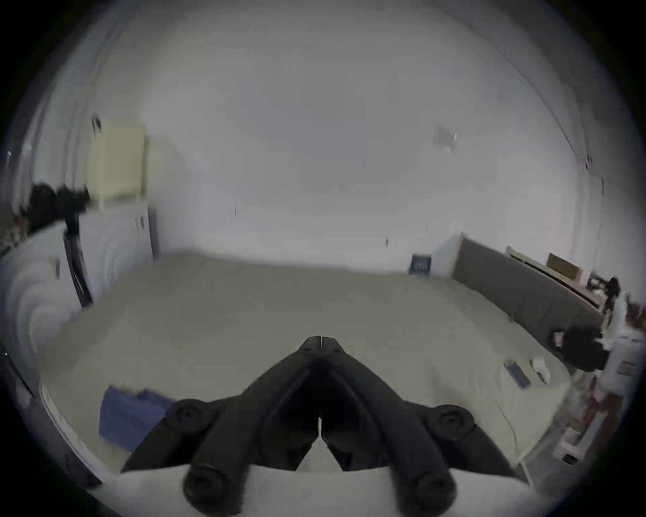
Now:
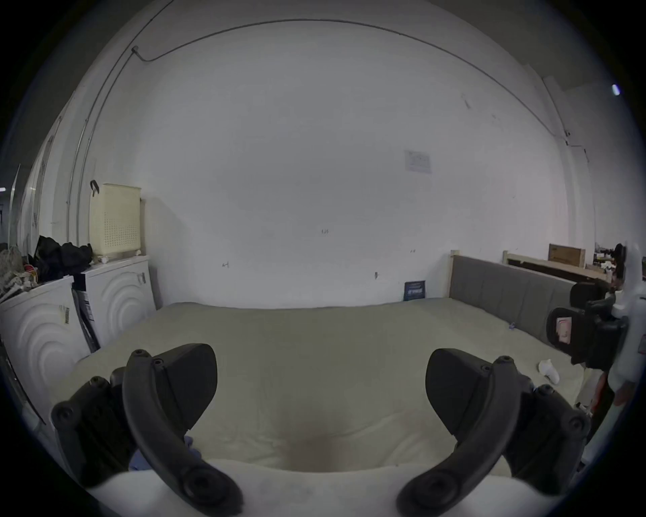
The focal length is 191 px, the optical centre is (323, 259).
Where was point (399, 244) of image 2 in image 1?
[414, 215]
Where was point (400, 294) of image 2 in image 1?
[407, 266]
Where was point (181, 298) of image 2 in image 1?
[180, 245]
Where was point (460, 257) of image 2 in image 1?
[469, 241]
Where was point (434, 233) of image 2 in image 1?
[449, 212]
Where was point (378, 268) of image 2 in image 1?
[388, 236]
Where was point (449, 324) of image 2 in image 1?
[453, 303]
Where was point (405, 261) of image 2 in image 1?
[417, 233]
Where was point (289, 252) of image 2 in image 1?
[302, 205]
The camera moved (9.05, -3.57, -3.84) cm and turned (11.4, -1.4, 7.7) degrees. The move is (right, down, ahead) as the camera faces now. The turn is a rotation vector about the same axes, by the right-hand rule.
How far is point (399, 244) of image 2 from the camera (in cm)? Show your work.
Same point in image 1: (414, 215)
Lens distortion: too large to triangulate
Estimated depth ≈ 121.8 cm
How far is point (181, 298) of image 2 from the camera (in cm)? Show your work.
Same point in image 1: (180, 245)
Lens distortion: too large to triangulate
Estimated depth ≈ 112.4 cm
